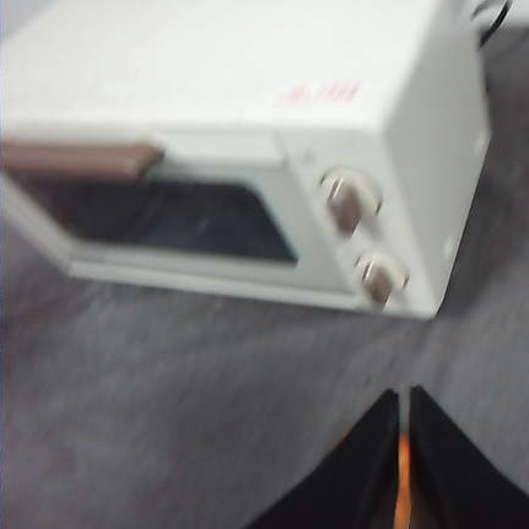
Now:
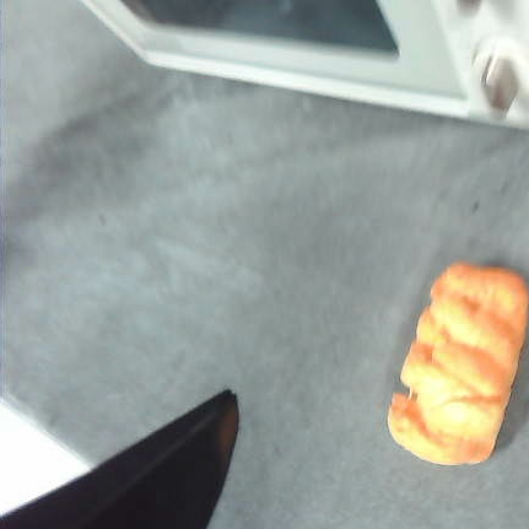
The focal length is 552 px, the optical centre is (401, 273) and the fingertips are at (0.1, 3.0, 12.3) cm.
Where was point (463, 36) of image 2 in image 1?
[345, 251]
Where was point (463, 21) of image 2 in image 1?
[344, 241]
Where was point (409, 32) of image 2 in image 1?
[305, 248]
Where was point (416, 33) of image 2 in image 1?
[311, 249]
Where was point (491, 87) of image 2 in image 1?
[369, 286]
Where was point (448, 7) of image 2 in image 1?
[332, 232]
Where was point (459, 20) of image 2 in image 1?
[341, 240]
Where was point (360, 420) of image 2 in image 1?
out of view
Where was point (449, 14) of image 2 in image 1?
[333, 236]
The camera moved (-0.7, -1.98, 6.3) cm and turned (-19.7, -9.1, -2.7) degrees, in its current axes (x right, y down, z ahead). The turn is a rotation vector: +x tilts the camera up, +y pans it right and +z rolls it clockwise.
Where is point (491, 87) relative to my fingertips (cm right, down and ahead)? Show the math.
Same point in image 1: (369, 286)
Lens distortion: small
With the camera's turn undone = (369, 286) rotated by (19.7, 9.1, 2.7) degrees = (463, 90)
Parallax in x = 463 − 491 = -28 px
Pixels from centre = 463 − 401 = 62 px
Depth = (focal length × move right − pixels from centre × move ahead) ÷ parallax = (552 × (-0.7) − 62 × 6.3) ÷ (-28) = (-386.4 − 390.6) ÷ (-28) = -777 ÷ (-28) = 27.8 cm
Right of the camera = (x − centre x) × depth ÷ focal length = (491 − 401) × 27.8 ÷ 552 = 4.5 cm
Down from the camera = (y − centre y) × depth ÷ focal length = (87 − 273) × 27.8 ÷ 552 = -9.4 cm
Offset = (right, down, depth) − fingertips = (4.5, -9.4, 27.8) − (0.1, 3.0, 12.3) = (4.4, -12.4, 15.5) cm
Between the fingers? no
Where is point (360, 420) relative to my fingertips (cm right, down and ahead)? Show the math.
Same point in image 1: out of view, so can't triangulate
Depth by eye ≈ 32.7 cm
Right of the camera = (x − centre x) × depth ÷ focal length = (360 − 401) × 32.7 ÷ 552 = -2.4 cm
Down from the camera = (y − centre y) × depth ÷ focal length = (420 − 273) × 32.7 ÷ 552 = 8.7 cm
Offset = (right, down, depth) − fingertips = (-2.4, 8.7, 32.7) − (0.1, 3.0, 12.3) = (-2.5, 5.7, 20.4) cm
Between the fingers? no
